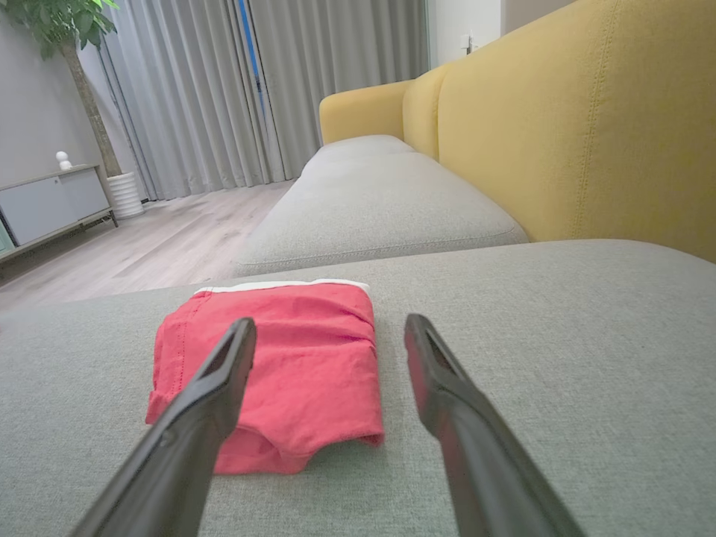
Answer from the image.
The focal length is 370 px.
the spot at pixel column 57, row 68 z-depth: 9.2 feet
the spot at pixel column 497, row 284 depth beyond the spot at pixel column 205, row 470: 1.0 feet
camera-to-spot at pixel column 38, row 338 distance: 1.3 feet
